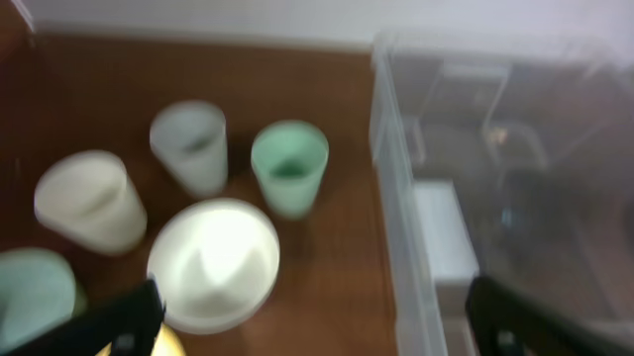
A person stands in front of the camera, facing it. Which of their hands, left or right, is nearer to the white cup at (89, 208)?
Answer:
Right
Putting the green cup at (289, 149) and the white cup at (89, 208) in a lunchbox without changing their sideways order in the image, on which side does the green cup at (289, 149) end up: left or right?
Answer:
Right
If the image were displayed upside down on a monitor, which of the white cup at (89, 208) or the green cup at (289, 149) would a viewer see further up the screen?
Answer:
The white cup
